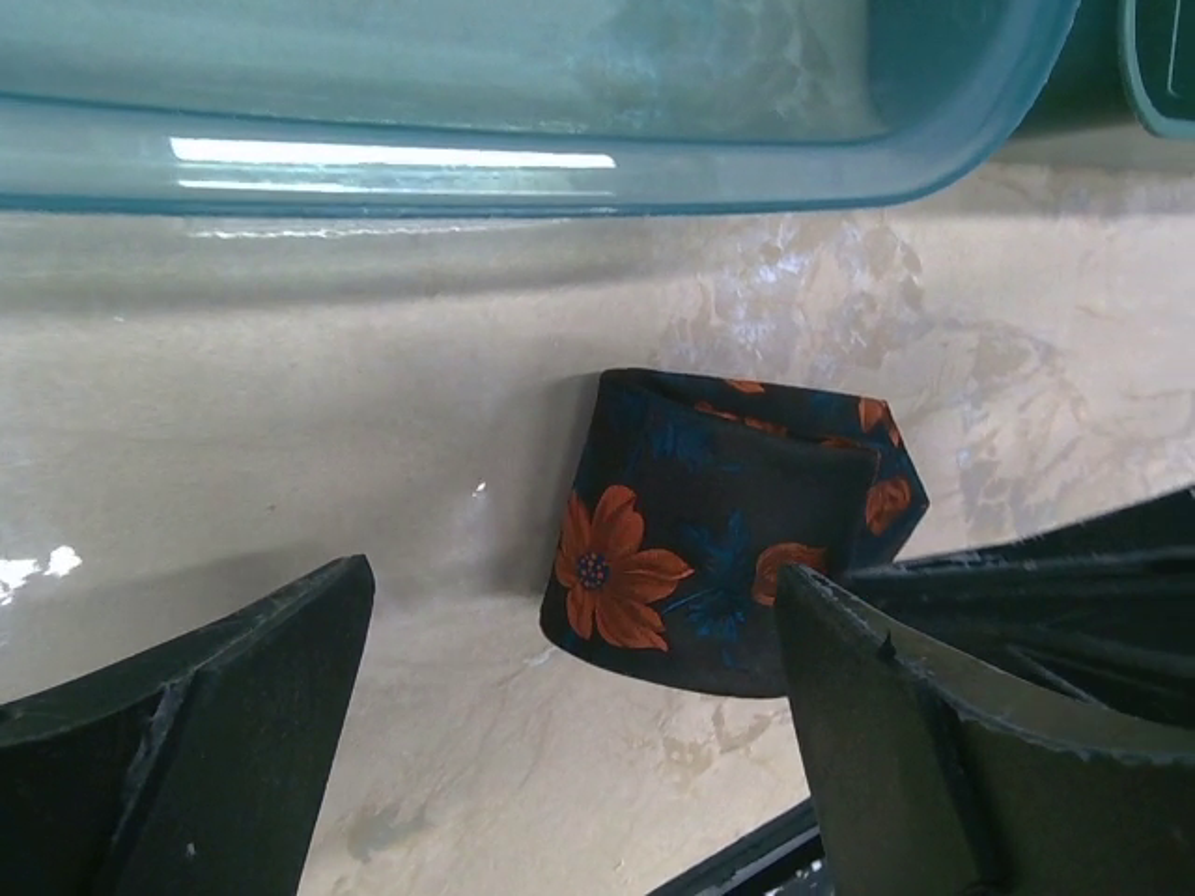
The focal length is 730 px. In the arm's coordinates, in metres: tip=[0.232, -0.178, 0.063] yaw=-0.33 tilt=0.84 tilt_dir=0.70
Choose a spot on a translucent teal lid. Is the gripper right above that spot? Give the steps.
Translucent teal lid: at (458, 70)
Going straight down, the gripper lands at: (471, 516)
Offset right in the picture: about -0.003 m
Offset up in the picture: about 0.111 m
Picture right, in the arm's axes = (cos(yaw), sin(yaw)) = (cos(-0.33), sin(-0.33)) = (0.946, -0.324)
Picture up, in the arm's axes = (-sin(yaw), cos(yaw)) = (0.324, 0.946)
Move = offset right * picture right + offset up * picture up = -0.003 * (0.946, -0.324) + 0.111 * (0.324, 0.946) = (0.033, 0.106) m
Goal = tip + move = (0.232, -0.178) + (0.033, 0.106) = (0.265, -0.072) m
Distance to move = sqrt(0.033^2 + 0.106^2) = 0.111 m
Lined up (within 0.02 m)? 0.111 >= 0.02, so no
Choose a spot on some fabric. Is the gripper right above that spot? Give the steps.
Fabric: at (712, 484)
Going straight down, the gripper lands at: (471, 516)
Offset right in the picture: about 0.038 m
Offset up in the picture: about 0.014 m
Picture right, in the arm's axes = (cos(yaw), sin(yaw)) = (cos(-0.33), sin(-0.33)) = (0.946, -0.324)
Picture up, in the arm's axes = (-sin(yaw), cos(yaw)) = (0.324, 0.946)
Move = offset right * picture right + offset up * picture up = 0.038 * (0.946, -0.324) + 0.014 * (0.324, 0.946) = (0.040, 0.001) m
Goal = tip + move = (0.232, -0.178) + (0.040, 0.001) = (0.272, -0.177) m
Distance to move = sqrt(0.040^2 + 0.001^2) = 0.040 m
Lined up (within 0.02 m)? 0.040 >= 0.02, so no
